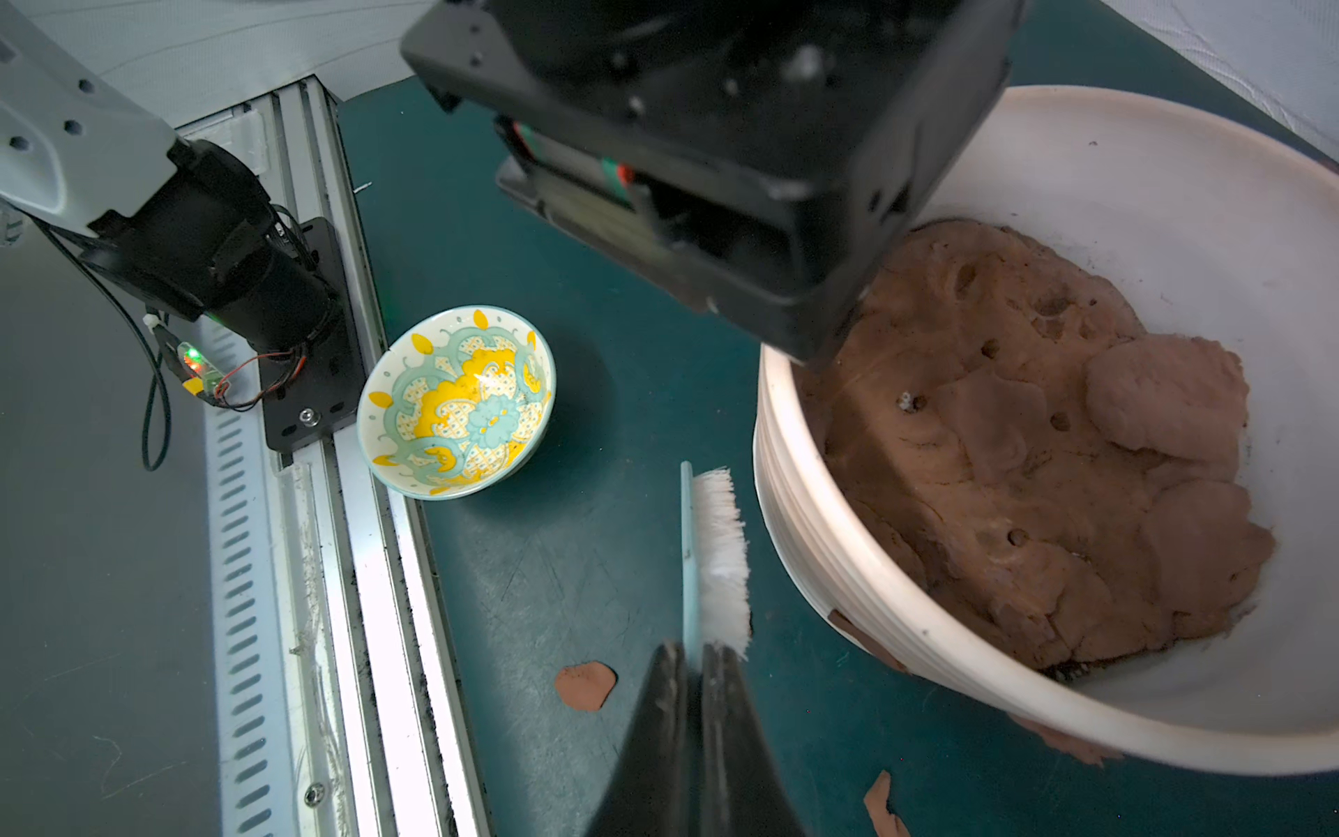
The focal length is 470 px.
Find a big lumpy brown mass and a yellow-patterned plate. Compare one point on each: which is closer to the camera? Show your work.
Big lumpy brown mass: pixel (1025, 434), depth: about 19.0 cm
Yellow-patterned plate: pixel (457, 393), depth: about 35.1 cm
Comparison: 19.0 < 35.1
Closer to the camera: big lumpy brown mass
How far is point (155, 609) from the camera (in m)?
0.32
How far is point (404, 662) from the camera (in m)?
0.29
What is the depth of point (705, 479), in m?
0.12
